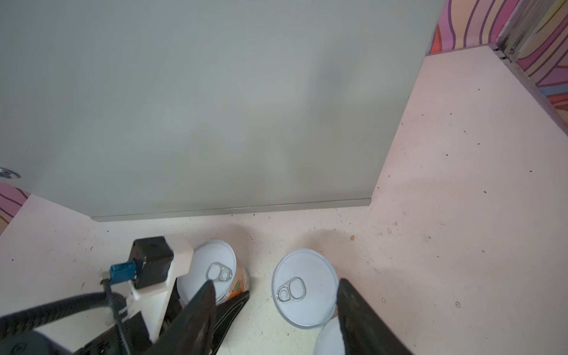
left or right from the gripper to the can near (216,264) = left
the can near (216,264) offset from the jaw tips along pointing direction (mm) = 119
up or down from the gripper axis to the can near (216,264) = down
